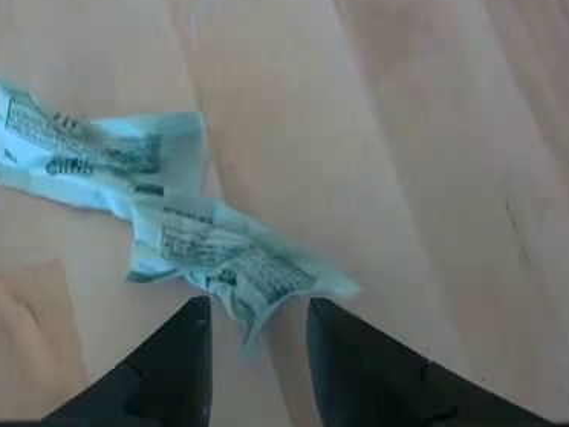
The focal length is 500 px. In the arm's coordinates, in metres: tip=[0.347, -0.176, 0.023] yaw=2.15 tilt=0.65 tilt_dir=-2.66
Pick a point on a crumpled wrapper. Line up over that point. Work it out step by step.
Crumpled wrapper: pixel (228, 259)
Where the gripper would land: (261, 320)
Error right in the picture ≈ -0.007 m
Error up in the picture ≈ 0.014 m
Picture right, in the arm's axes = (cos(yaw), sin(yaw)) = (cos(2.15), sin(2.15)) = (-0.547, 0.837)
Picture up, in the arm's axes = (-sin(yaw), cos(yaw)) = (-0.837, -0.547)
Move = error right × picture right + error up × picture up = -0.007 × (-0.547, 0.837) + 0.014 × (-0.837, -0.547) = (-0.008, -0.014) m
Goal = tip + move = (0.347, -0.176) + (-0.008, -0.014) = (0.339, -0.190) m
Distance to move = √((-0.008)² + (-0.014)²) = 0.016 m
Lined up before the move (within 0.02 m)? 0.016 < 0.02, so yes
